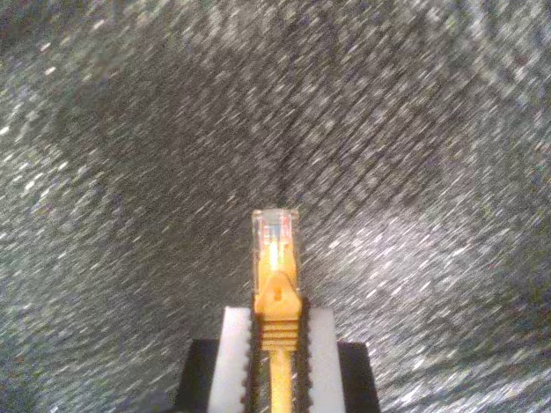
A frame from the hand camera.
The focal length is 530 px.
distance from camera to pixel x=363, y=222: 27 cm
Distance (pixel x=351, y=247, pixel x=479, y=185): 7 cm
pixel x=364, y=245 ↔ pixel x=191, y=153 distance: 10 cm
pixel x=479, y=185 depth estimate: 26 cm
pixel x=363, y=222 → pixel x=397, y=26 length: 9 cm
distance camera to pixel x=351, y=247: 28 cm
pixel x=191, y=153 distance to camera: 27 cm
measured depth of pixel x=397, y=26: 24 cm
